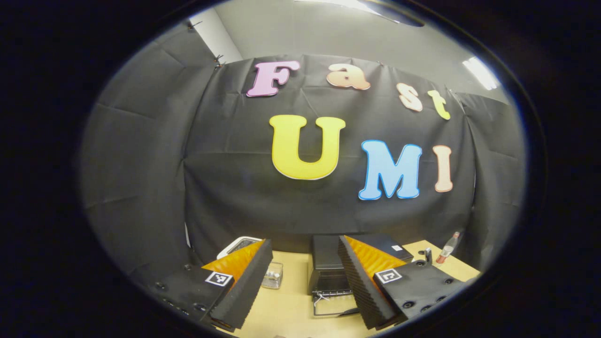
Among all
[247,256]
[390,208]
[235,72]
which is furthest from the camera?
[235,72]

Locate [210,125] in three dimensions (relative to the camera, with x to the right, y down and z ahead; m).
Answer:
(-0.516, -0.300, 0.708)

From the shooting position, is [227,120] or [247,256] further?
[227,120]

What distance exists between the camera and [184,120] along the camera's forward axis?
647 millimetres

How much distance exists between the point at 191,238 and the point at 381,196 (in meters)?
1.207

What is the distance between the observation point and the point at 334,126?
676 mm

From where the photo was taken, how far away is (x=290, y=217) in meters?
0.672

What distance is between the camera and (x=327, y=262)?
368 mm

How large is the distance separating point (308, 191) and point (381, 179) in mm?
353

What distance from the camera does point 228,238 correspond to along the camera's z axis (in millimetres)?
719

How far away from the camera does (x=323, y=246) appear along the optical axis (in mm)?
475

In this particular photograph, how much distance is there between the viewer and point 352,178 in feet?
2.144

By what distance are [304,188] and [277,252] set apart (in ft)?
1.376

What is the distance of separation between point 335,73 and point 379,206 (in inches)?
34.58

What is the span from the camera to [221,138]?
2.292 ft

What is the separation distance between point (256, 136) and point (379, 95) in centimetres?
72.9

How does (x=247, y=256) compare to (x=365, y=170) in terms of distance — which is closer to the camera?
(x=247, y=256)

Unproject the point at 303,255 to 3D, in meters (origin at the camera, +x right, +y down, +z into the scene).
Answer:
(0.011, 0.485, 0.657)

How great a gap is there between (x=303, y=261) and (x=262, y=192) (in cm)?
43.0

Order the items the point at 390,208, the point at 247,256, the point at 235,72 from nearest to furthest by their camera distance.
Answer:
1. the point at 247,256
2. the point at 390,208
3. the point at 235,72

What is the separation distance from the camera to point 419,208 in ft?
1.999

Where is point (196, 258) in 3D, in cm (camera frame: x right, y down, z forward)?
(-74.0, 70.0, 69.0)

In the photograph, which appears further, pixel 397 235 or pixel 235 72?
pixel 235 72
